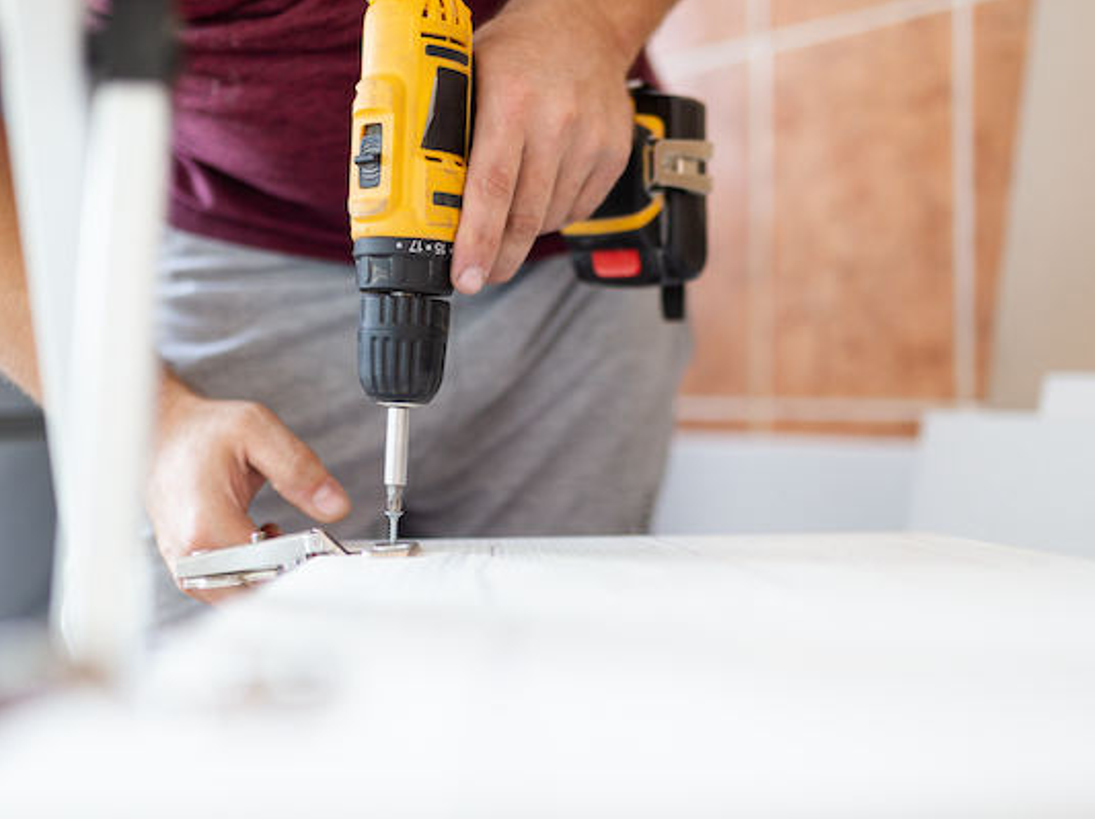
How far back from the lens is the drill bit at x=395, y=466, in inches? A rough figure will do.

19 inches

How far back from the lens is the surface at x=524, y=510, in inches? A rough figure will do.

29 inches

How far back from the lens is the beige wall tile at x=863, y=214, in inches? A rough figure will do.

54 inches

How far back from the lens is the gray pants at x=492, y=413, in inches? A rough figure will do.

28 inches

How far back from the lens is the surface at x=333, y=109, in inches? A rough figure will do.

23 inches

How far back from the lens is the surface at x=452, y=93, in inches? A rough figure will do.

18 inches

